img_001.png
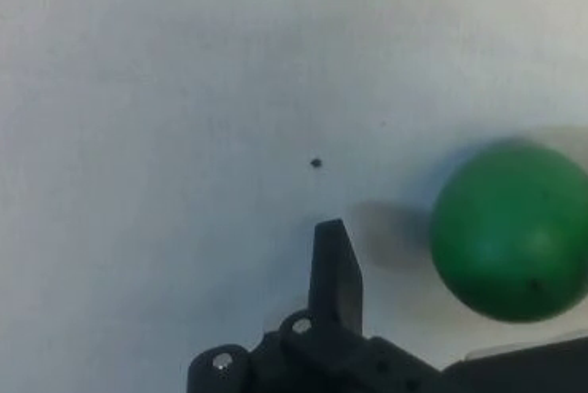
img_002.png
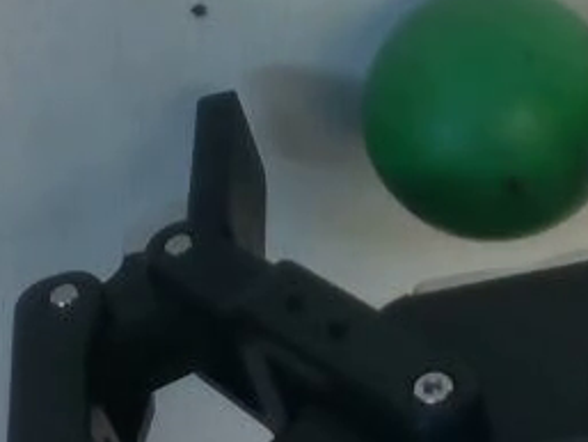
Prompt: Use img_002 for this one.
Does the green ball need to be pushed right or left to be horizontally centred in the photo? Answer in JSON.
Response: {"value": "left"}

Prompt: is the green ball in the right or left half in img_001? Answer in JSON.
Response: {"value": "right"}

